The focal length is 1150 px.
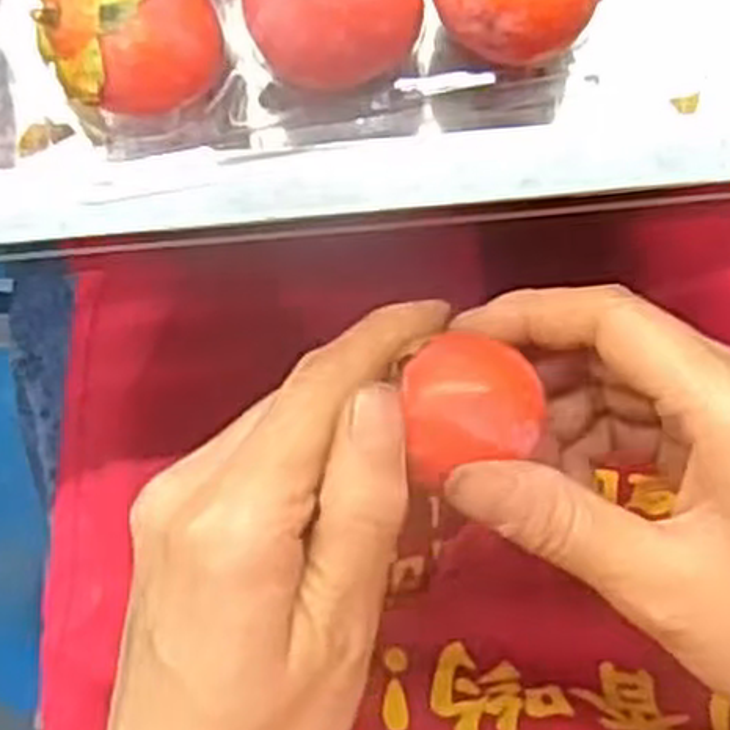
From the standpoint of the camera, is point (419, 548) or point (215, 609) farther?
point (419, 548)

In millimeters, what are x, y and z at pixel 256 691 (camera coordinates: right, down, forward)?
(-25, 76, 283)

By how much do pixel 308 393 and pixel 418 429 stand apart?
29 millimetres

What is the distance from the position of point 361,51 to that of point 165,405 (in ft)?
0.571

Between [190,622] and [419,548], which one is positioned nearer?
[190,622]

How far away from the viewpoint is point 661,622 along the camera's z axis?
28.4 cm

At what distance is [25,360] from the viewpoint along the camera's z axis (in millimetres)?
432

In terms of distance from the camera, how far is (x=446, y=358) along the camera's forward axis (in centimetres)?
30.1

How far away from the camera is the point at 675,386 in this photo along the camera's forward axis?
0.288 meters

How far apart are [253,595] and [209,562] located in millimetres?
13

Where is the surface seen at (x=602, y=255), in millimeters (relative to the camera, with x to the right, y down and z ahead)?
(93, -43, 442)

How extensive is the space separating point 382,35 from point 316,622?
5.53 inches

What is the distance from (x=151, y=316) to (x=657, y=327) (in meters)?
0.180

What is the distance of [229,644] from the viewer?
27.8cm

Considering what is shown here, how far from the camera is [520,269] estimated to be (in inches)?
17.66

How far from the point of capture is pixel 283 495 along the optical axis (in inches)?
10.97

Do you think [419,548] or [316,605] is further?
[419,548]

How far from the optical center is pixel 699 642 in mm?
281

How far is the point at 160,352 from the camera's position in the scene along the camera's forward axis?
0.395m

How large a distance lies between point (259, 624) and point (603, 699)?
168 millimetres

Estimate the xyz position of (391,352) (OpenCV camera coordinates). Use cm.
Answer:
(0.7, -0.4, 30.3)
